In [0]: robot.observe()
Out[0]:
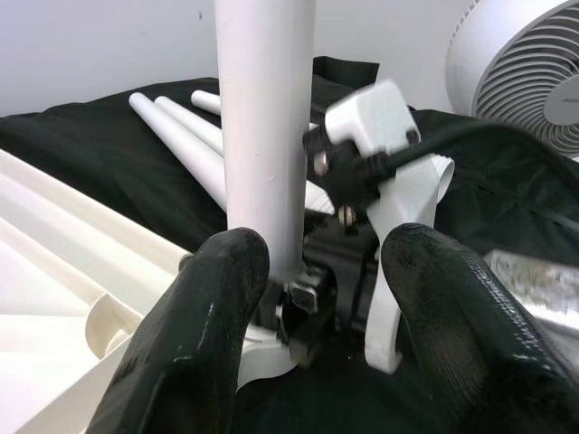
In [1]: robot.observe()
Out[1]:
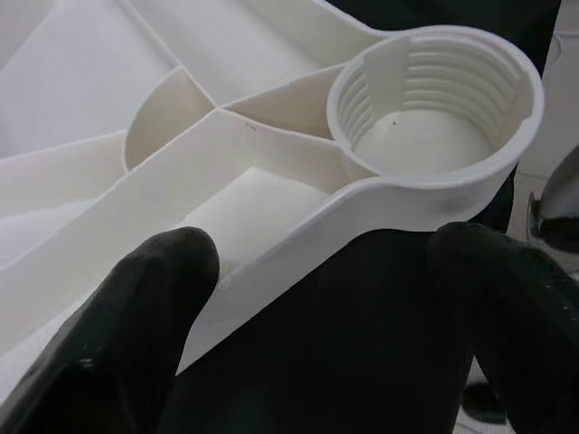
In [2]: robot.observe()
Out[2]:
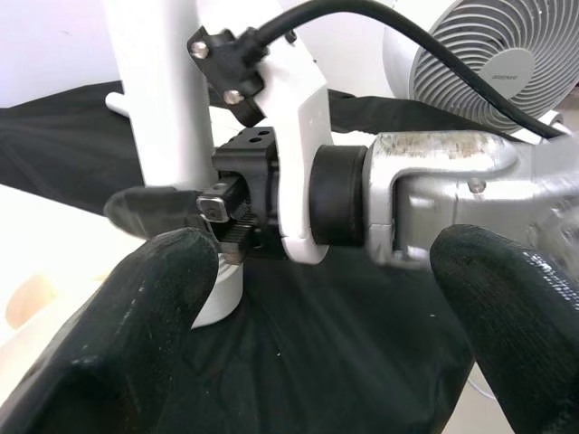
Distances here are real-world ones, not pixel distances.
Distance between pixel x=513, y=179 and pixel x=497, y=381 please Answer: 7.8 cm.
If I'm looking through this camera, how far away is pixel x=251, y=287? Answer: 22.1 cm.
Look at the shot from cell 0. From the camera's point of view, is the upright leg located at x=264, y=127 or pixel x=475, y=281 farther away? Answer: The upright leg located at x=264, y=127.
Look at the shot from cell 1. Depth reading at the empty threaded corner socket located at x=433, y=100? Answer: 12.7 cm.
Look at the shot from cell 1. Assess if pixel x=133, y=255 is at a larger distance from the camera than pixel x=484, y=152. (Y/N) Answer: N.
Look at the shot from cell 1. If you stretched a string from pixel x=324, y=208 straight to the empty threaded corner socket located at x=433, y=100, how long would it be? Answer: 6.3 cm.
